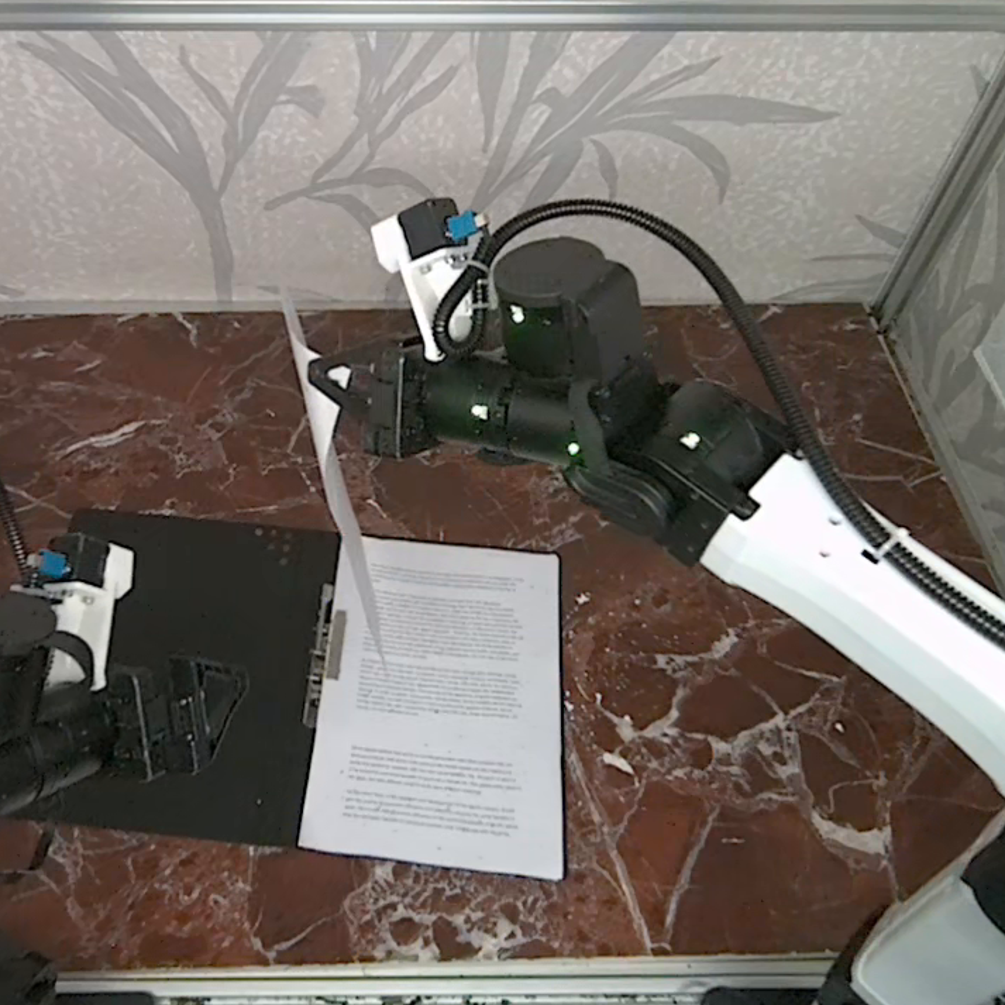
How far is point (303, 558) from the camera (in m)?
1.021
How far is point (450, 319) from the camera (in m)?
0.596
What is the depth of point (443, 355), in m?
0.604
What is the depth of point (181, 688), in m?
0.624
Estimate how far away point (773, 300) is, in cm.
127.0
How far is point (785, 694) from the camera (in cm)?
93.7
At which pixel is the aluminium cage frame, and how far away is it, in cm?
(86, 1000), 76.8 cm
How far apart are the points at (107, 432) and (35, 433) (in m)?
0.079
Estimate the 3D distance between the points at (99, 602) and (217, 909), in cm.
33.5
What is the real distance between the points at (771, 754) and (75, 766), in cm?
61.5
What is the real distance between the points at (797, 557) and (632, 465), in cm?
8.6
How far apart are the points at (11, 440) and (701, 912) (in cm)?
79.8
